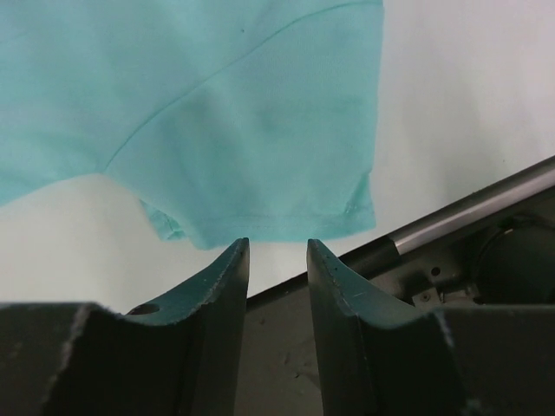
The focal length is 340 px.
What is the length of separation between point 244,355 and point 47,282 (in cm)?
13.6

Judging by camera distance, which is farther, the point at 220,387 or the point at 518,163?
the point at 518,163

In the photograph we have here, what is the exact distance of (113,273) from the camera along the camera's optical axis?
215 millimetres

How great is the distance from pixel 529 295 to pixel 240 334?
0.154 meters

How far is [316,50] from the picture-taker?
0.192 metres

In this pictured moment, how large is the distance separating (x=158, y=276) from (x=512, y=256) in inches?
8.46

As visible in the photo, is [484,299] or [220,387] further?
[484,299]

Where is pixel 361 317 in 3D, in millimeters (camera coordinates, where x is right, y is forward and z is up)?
(16, 67, -21)

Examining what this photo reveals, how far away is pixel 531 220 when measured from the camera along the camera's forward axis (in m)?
0.212

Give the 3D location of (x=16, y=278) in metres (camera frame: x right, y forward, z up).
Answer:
(-0.166, 0.211, -0.043)

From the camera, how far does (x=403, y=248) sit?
223mm

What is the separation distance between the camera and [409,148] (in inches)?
8.25

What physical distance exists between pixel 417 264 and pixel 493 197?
0.218 feet

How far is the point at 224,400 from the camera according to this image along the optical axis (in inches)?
3.49

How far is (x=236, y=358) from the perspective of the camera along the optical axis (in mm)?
109

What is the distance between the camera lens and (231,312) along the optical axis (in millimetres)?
97

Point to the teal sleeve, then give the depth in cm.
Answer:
[260, 156], 20.4 cm
